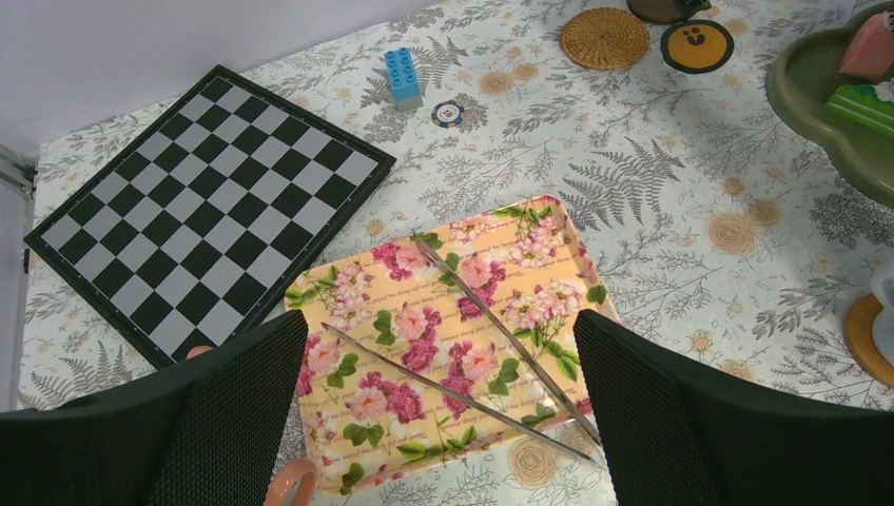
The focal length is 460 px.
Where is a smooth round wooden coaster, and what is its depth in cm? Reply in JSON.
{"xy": [865, 310], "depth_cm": 39.0}
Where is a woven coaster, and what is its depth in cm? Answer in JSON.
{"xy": [603, 39], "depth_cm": 56.4}
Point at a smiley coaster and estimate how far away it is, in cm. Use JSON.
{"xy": [697, 41], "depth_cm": 54.6}
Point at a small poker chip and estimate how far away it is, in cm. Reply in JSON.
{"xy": [448, 110], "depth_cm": 55.0}
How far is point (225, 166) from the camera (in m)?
0.531
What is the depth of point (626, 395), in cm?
10.7
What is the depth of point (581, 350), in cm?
14.3
